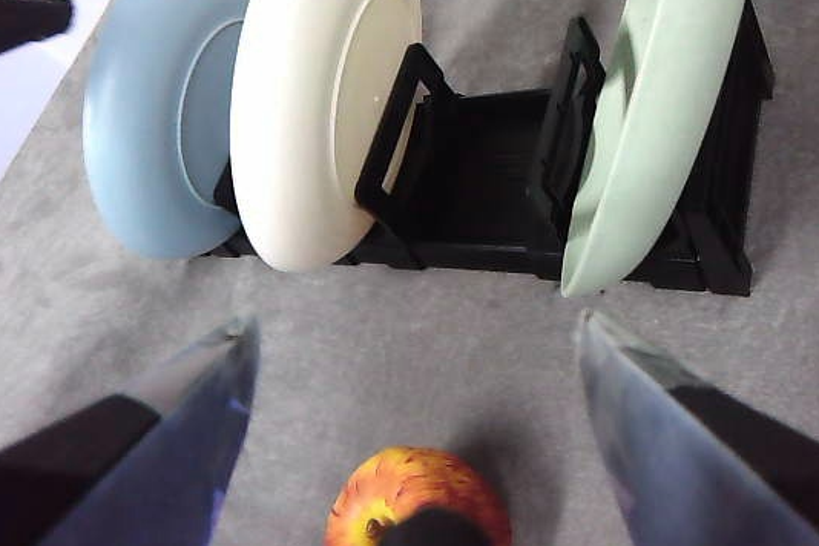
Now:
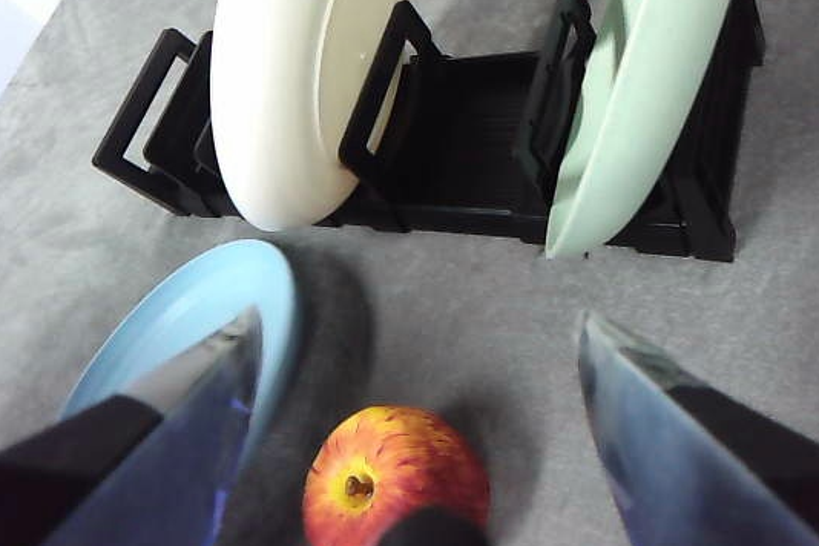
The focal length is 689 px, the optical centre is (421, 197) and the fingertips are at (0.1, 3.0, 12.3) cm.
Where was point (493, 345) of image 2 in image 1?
[511, 383]
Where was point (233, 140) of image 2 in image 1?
[251, 183]
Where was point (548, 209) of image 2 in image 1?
[562, 245]
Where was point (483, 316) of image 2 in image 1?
[501, 353]
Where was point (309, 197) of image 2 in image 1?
[325, 236]
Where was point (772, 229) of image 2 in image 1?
[787, 262]
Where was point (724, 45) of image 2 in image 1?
[732, 81]
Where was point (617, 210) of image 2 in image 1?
[632, 246]
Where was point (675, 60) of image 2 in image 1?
[683, 103]
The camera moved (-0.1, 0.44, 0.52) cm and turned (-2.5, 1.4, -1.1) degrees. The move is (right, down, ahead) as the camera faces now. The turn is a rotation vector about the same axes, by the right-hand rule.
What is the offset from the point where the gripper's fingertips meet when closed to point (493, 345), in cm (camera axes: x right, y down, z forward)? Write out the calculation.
In image 1: (511, 383)
Lens distortion: small
Corrected for the turn = (511, 383) rotated by (2.5, -1.4, 1.1) degrees = (490, 352)
Shift in y = 352 - 345 = 7 px, too small to triangulate
Depth: about 34.4 cm
Right of the camera = (x - centre x) * depth / focal length = (493 - 421) * 34.4 / 689 = 3.6 cm
Down from the camera = (y - centre y) * depth / focal length = (345 - 197) * 34.4 / 689 = 7.4 cm
From the fingertips = (right, down, depth) - fingertips = (3.6, 7.4, 34.4) - (0.1, 3.0, 12.3) = (3.5, 4.4, 22.1) cm
Between the fingers? no
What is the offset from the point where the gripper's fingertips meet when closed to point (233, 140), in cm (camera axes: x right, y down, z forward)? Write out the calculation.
In image 1: (251, 183)
Lens distortion: small
Corrected for the turn = (251, 183) rotated by (2.5, -1.4, 1.1) degrees = (233, 149)
Shift in y = 149 - 140 = 9 px, too small to triangulate
Depth: about 28.6 cm
Right of the camera = (x - centre x) * depth / focal length = (233 - 421) * 28.6 / 689 = -7.8 cm
Down from the camera = (y - centre y) * depth / focal length = (140 - 197) * 28.6 / 689 = -2.4 cm
From the fingertips = (right, down, depth) - fingertips = (-7.8, -2.4, 28.6) - (0.1, 3.0, 12.3) = (-7.9, -5.4, 16.3) cm
Between the fingers? no
